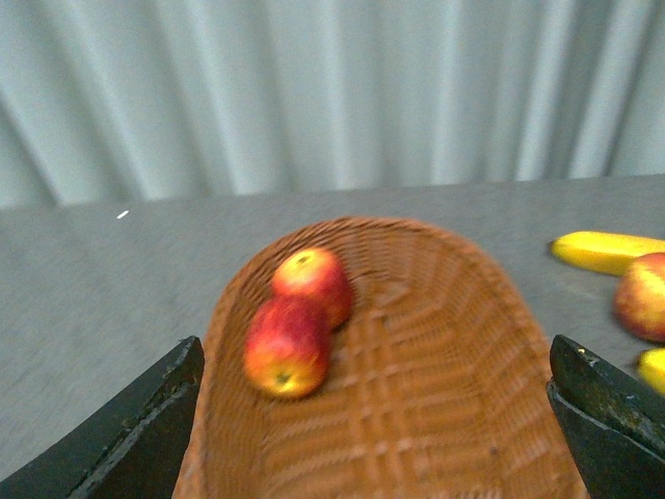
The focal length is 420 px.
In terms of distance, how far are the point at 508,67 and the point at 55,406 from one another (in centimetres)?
62.6

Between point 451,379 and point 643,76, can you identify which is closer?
point 451,379

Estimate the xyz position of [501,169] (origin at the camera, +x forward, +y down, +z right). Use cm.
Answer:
(61.9, -12.8, 25.4)

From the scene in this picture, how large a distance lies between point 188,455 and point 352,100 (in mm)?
463

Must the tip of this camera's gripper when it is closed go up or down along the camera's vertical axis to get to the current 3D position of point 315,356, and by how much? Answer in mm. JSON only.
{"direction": "down", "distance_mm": 50}

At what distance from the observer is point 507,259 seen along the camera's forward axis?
437mm

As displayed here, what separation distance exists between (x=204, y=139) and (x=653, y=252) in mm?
580

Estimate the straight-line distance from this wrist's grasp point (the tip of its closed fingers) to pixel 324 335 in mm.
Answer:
209

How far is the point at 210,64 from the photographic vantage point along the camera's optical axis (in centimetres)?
52.9

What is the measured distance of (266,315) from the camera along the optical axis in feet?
0.978

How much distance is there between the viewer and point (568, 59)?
1.672 feet

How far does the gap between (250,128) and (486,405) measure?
0.475 meters

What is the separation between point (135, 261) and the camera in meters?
0.512

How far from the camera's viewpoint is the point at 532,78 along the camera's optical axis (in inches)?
20.73

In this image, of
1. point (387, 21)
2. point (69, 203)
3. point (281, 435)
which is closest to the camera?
point (281, 435)

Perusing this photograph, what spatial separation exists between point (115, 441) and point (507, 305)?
29.1cm

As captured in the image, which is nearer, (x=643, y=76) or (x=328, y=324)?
(x=328, y=324)

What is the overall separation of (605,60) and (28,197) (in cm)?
85.3

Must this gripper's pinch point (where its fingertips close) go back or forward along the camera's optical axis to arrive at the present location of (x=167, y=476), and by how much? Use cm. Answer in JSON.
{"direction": "back", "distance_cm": 1.9}

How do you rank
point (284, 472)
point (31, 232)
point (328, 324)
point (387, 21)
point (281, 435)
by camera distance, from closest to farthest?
point (284, 472)
point (281, 435)
point (328, 324)
point (387, 21)
point (31, 232)

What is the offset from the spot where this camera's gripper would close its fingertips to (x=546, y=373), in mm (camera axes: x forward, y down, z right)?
(152, 51, 123)

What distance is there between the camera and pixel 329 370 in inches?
13.20

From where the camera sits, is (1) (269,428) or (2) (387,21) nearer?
(1) (269,428)

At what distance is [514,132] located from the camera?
1.906ft

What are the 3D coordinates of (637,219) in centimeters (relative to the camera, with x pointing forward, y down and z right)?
(47.2, -4.1, 35.1)

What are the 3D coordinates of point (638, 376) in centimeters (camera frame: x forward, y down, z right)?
(31.6, 9.3, 23.5)

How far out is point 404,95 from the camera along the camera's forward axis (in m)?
0.566
